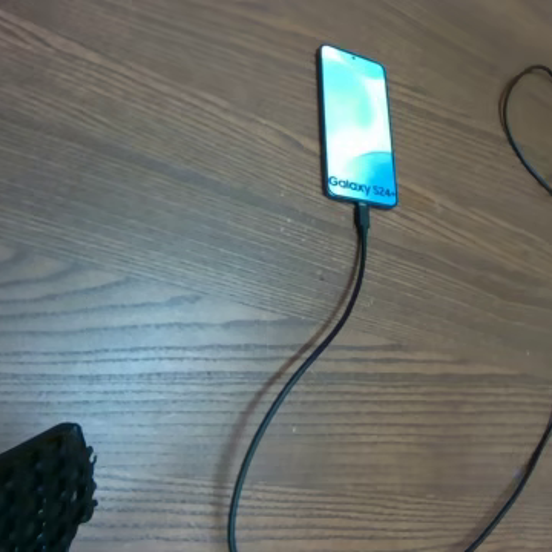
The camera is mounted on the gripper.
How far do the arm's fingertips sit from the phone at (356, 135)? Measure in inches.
15.7in

